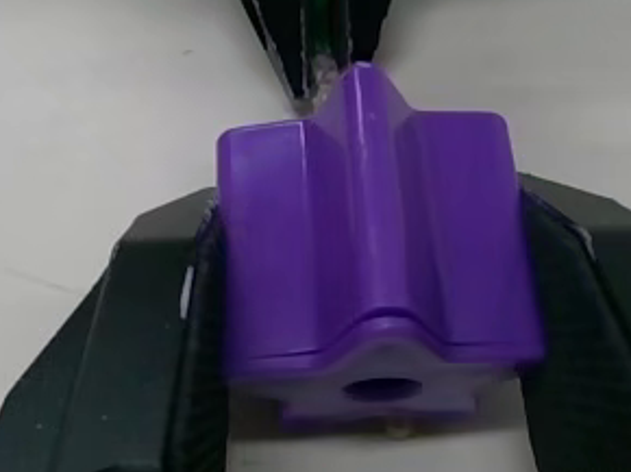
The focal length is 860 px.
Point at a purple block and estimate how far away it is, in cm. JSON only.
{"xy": [377, 279], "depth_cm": 7.2}
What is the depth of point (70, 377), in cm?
6.4
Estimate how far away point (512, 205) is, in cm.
8.5
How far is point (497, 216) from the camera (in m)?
0.084
